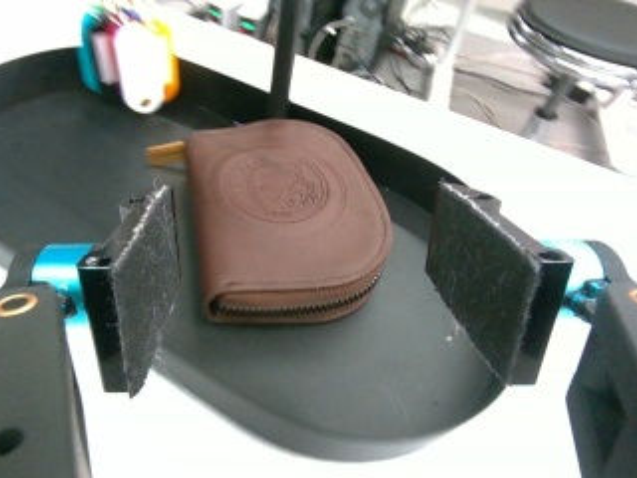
gripper aperture needed for the pouch seen at x=293, y=222, in cm?
=> 8.3cm
What's the straight distance from the tray seen at x=349, y=389 over to the pouch seen at x=293, y=222, in cm?
=> 7.0cm
